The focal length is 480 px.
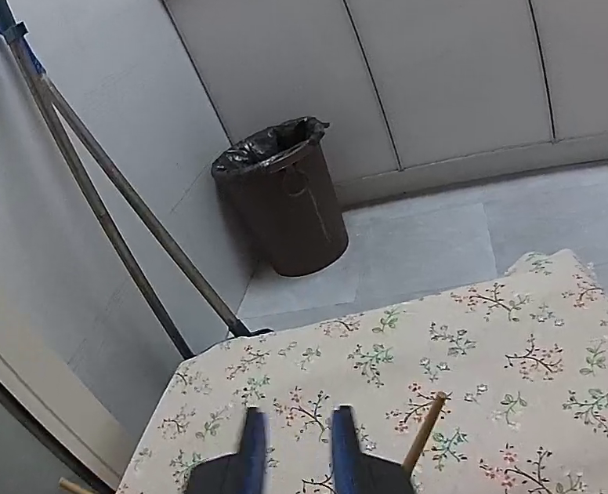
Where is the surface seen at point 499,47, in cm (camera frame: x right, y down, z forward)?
(44.5, -47.0, 98.5)

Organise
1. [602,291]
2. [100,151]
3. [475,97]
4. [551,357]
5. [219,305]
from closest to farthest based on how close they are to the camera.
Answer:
[551,357]
[602,291]
[100,151]
[219,305]
[475,97]

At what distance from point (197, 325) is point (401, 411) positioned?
63.0 centimetres

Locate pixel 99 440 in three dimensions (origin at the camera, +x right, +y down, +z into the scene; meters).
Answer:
(-0.245, 0.224, 0.503)

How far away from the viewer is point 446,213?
115.7cm

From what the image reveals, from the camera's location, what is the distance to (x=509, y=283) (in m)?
0.485

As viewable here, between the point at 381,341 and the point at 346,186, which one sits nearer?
the point at 381,341

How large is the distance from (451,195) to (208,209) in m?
0.615

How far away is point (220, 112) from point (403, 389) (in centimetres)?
97.2

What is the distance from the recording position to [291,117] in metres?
1.192

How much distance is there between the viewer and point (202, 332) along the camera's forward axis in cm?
97.7

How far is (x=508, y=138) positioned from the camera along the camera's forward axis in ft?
3.655

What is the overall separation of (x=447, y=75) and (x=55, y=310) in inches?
37.45

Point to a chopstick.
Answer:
(422, 434)

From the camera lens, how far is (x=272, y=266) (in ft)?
3.944

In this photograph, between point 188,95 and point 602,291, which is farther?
point 188,95

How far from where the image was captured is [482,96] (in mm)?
1063

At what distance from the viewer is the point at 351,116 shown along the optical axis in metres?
1.163
